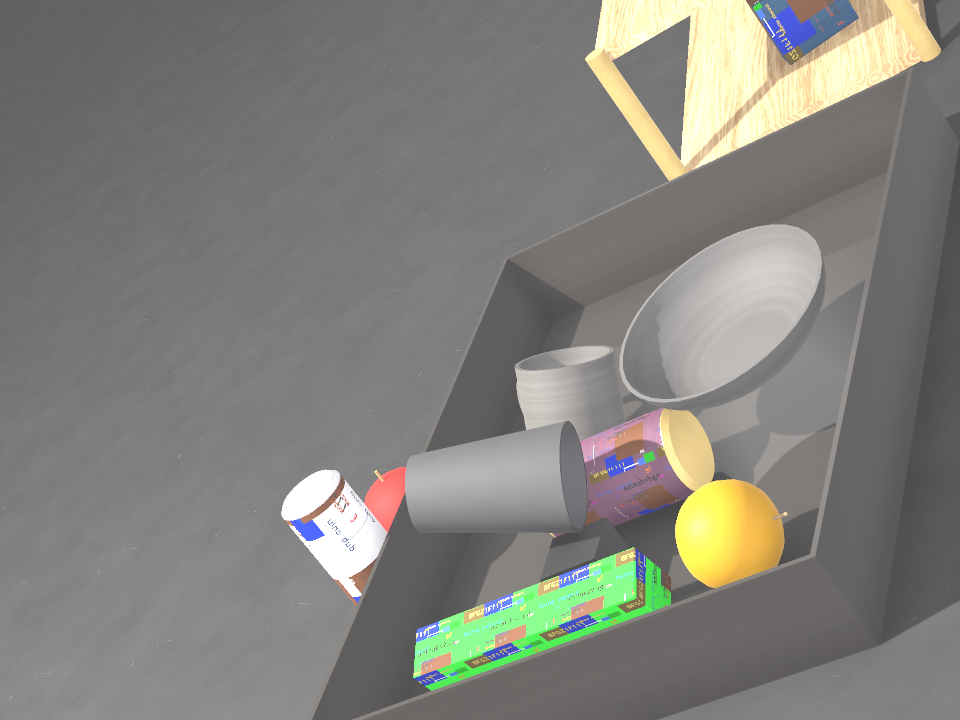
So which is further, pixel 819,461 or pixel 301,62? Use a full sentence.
As for pixel 819,461 and pixel 301,62, the farther away is pixel 301,62.
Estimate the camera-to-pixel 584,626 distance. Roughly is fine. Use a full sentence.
Pixel 584,626 has a depth from the camera of 157 centimeters.
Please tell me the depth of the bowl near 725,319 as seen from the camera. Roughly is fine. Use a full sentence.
The estimated depth of the bowl near 725,319 from the camera is 173 centimeters.
